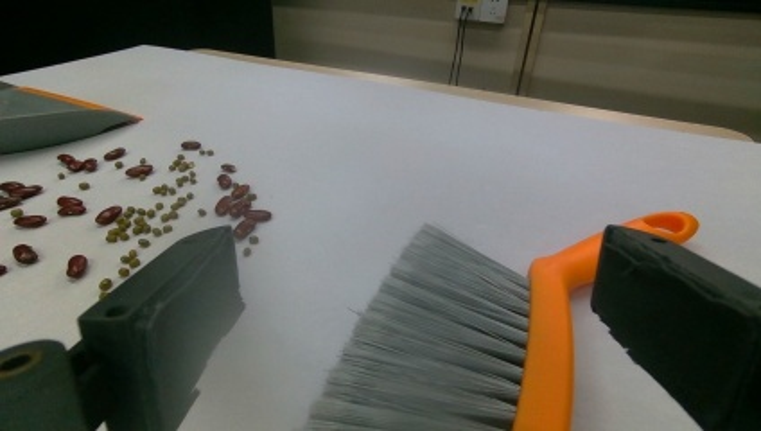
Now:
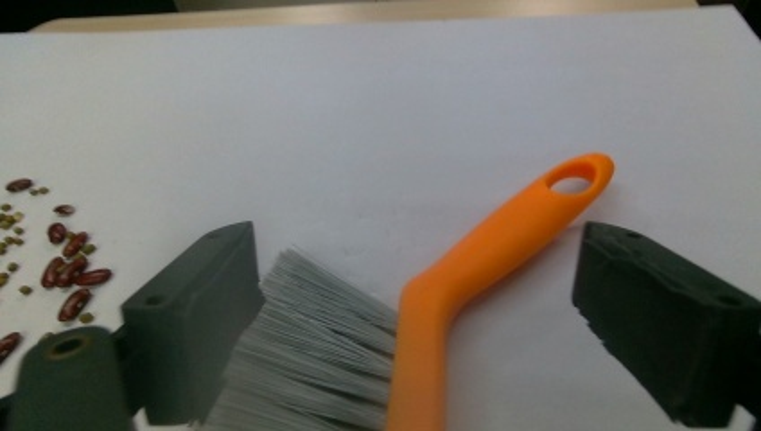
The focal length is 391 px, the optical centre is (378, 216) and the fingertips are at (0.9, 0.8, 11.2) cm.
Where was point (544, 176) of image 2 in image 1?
[642, 218]
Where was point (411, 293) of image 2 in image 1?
[539, 266]
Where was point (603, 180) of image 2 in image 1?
[691, 230]
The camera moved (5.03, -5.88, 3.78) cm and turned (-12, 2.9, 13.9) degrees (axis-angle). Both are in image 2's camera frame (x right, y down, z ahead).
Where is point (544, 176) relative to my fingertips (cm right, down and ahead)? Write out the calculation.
In image 1: (642, 218)
Lens distortion: small
With the camera's turn undone = (642, 218) rotated by (12, -2.9, -13.9) degrees = (606, 75)
Parallax in y = 75 - 176 = -101 px
Pixels from centre = 75 - 216 = -141 px
Depth = (focal length · move down - pixels from centre · move ahead) / parallax = (391 · (-5.88) - (-141) · 3.78) / (-101) = (-2299.08 - (-532.98)) / (-101) = -1766.1 / (-101) = 17.5 cm
Right of the camera = (x - centre x) · depth / focal length = (544 - 378) · 17.5 / 391 = 7.4 cm
Down from the camera = (y - centre y) · depth / focal length = (176 - 216) · 17.5 / 391 = -1.8 cm
From the fingertips = (right, down, depth) - fingertips = (7.4, -1.8, 17.5) - (0.9, 0.8, 11.2) = (6.5, -2.6, 6.3) cm
Would the fingertips close on that exact spot? no
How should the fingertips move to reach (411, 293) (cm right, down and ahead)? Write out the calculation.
In image 1: (539, 266)
Lens distortion: small
With the camera's turn undone = (539, 266) rotated by (12, -2.9, -13.9) degrees = (515, 147)
Parallax in y = 147 - 293 = -146 px
Pixels from centre = 147 - 216 = -69 px
Depth = (focal length · move down - pixels from centre · move ahead) / parallax = (391 · (-5.88) - (-69) · 3.78) / (-146) = (-2299.08 - (-260.82)) / (-146) = -2038.26 / (-146) = 14.0 cm
Right of the camera = (x - centre x) · depth / focal length = (411 - 378) · 14.0 / 391 = 1.2 cm
Down from the camera = (y - centre y) · depth / focal length = (293 - 216) · 14.0 / 391 = 2.8 cm
From the fingertips = (right, down, depth) - fingertips = (1.2, 2.8, 14.0) - (0.9, 0.8, 11.2) = (0.3, 2.0, 2.8) cm
Would the fingertips close on that exact spot? no
